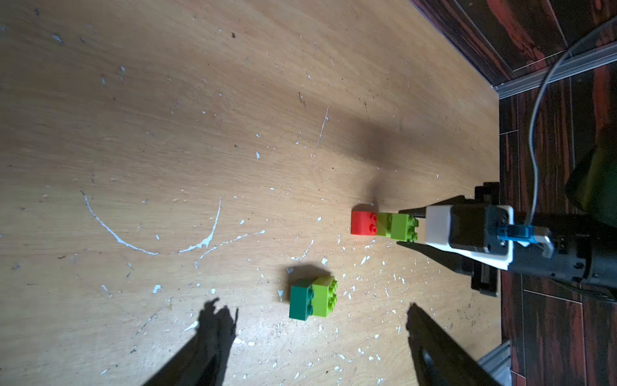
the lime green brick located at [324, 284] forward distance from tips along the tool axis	11.8 cm.
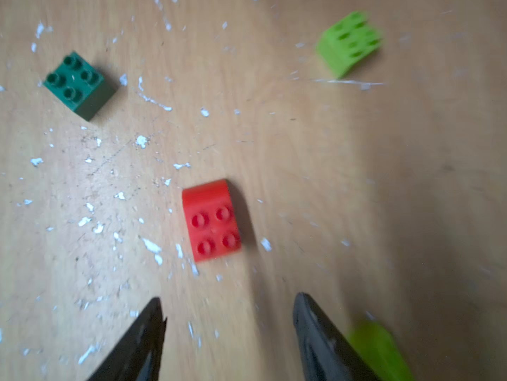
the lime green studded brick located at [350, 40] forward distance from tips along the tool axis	13.8 cm.
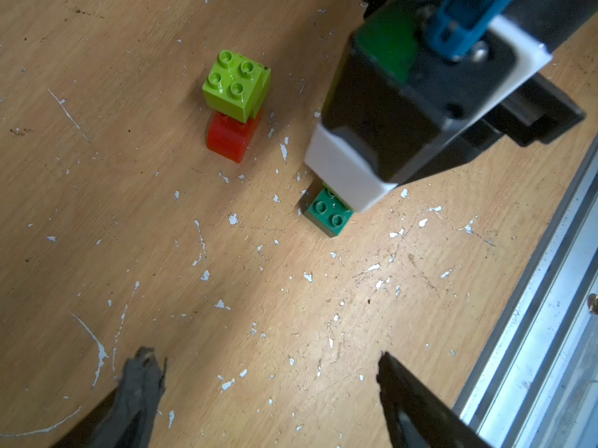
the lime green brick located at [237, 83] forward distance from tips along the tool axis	12.6 cm.
